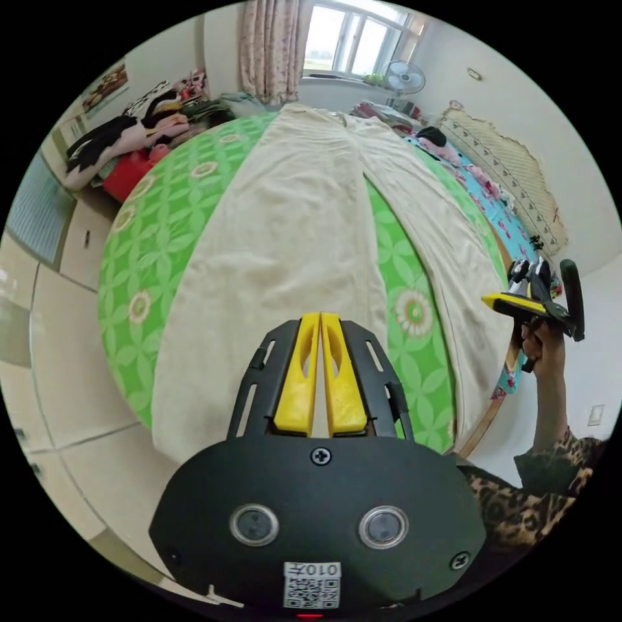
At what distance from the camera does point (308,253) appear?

29 cm.

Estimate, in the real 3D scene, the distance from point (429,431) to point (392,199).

49 cm.

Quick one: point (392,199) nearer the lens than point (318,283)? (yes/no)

No.

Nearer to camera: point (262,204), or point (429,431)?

Point (429,431).

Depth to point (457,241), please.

35 cm.

